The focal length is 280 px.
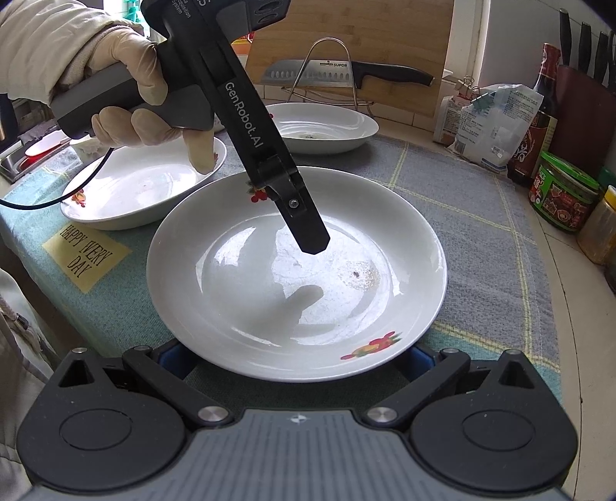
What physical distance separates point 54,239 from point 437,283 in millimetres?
324

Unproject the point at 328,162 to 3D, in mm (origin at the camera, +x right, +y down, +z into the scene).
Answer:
(34, -117, 314)

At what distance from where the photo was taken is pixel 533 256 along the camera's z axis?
211 mm

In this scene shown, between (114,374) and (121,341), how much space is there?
0.277ft

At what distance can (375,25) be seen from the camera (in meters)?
0.336

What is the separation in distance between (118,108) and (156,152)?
182 millimetres

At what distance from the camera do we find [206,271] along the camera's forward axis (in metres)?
0.163

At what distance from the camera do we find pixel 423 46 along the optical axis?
0.322m

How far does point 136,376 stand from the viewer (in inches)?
2.77

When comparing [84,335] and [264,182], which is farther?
[84,335]

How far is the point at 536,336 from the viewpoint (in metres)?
0.149

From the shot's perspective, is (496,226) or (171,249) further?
(496,226)

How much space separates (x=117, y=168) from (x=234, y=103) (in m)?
0.256

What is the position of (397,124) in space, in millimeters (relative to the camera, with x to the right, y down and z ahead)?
(184, -260, 467)

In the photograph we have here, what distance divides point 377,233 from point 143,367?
16.1 centimetres

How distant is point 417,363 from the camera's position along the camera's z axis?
3.91 inches

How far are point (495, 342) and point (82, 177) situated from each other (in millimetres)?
404

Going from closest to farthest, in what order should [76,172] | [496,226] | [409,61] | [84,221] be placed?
[84,221] < [496,226] < [76,172] < [409,61]

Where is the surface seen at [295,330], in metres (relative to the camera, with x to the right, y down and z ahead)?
(-0.001, 0.033, 0.141)

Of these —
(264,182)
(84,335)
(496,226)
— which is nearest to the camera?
(264,182)

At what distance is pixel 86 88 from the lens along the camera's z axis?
0.366 ft

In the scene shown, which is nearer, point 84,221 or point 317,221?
point 317,221

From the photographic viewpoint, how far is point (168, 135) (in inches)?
5.99
